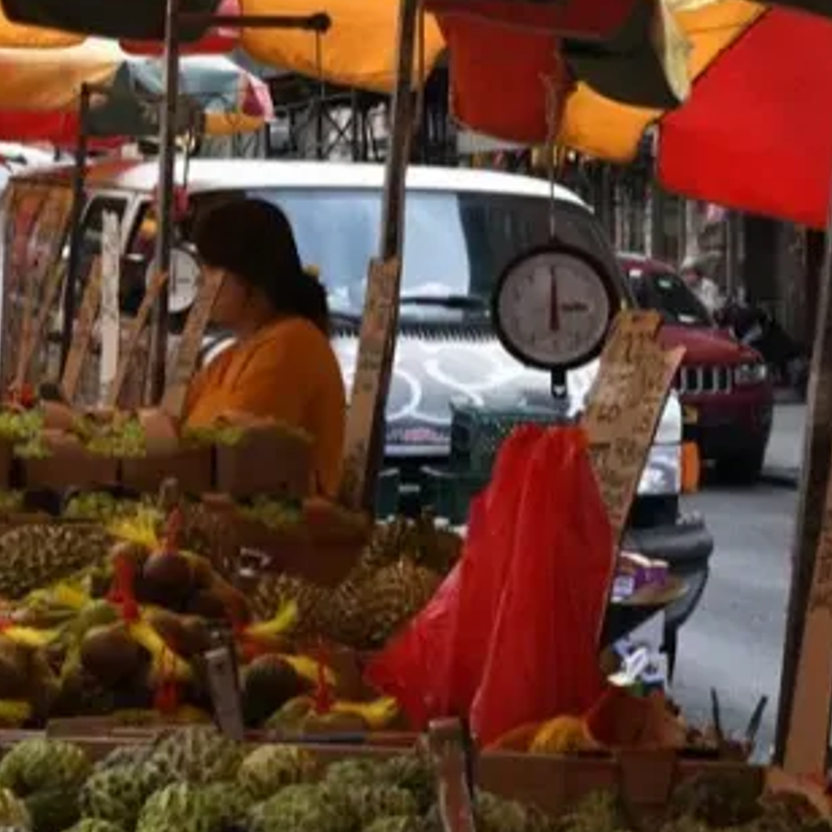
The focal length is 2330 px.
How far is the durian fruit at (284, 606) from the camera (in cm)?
540.2
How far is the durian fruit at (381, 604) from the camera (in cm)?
532.8
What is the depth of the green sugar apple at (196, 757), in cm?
378.9
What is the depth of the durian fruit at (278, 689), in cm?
445.7
